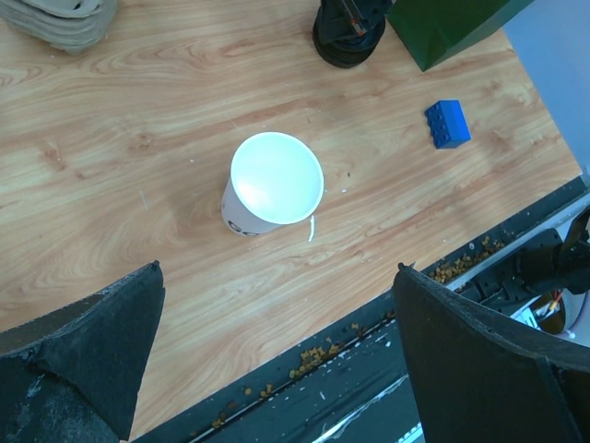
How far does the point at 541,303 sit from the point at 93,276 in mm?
616

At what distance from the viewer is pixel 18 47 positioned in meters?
0.41

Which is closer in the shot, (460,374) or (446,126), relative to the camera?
(460,374)

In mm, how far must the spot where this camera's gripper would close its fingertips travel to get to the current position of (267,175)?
221

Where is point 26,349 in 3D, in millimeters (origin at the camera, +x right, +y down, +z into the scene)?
(-48, 23, 69)

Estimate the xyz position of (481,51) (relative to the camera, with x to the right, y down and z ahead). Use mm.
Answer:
(327, -298, 706)

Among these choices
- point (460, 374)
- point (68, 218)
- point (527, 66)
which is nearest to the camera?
point (460, 374)

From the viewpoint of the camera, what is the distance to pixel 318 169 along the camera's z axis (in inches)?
14.87

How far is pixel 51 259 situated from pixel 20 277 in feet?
0.10

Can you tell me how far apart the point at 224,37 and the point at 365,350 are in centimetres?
42.7

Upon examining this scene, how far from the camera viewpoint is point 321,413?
0.43 metres

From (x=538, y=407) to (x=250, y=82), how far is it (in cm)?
49.5

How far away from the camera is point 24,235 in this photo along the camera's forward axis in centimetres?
36.6

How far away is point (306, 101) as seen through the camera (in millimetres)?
533

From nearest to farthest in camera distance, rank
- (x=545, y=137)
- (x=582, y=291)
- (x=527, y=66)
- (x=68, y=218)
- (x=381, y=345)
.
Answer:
(x=68, y=218) < (x=381, y=345) < (x=582, y=291) < (x=545, y=137) < (x=527, y=66)

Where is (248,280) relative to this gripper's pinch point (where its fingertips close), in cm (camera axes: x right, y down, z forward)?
(-4.5, 4.6, 28.9)

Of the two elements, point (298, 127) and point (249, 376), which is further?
point (298, 127)

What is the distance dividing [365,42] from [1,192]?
1.509 ft

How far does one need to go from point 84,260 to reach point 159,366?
127 millimetres

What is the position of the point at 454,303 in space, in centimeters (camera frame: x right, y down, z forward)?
(4.2, 2.1, 10.6)

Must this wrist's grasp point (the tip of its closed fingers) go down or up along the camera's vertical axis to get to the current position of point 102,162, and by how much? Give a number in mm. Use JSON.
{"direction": "up", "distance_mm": 80}

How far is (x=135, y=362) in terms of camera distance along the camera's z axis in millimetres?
117

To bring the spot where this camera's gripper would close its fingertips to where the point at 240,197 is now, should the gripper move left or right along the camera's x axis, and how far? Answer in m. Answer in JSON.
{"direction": "left", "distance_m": 0.041}

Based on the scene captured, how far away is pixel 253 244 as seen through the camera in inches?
17.79

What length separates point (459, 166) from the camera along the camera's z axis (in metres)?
0.61

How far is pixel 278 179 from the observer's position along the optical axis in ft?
1.19

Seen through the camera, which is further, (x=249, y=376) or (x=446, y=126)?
(x=446, y=126)
